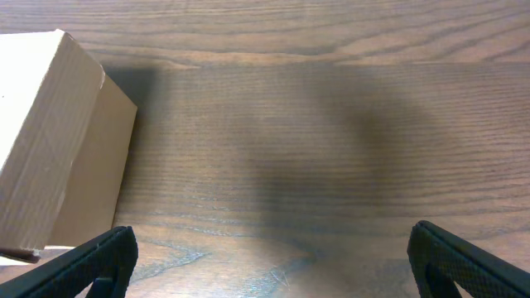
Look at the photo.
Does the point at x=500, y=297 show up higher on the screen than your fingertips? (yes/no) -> No
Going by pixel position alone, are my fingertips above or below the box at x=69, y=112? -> Below
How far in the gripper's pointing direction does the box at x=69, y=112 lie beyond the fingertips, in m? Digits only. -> 0.087
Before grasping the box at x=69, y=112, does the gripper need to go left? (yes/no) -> Yes
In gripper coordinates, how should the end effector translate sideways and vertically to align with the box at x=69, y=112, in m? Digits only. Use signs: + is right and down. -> -0.121, -0.023
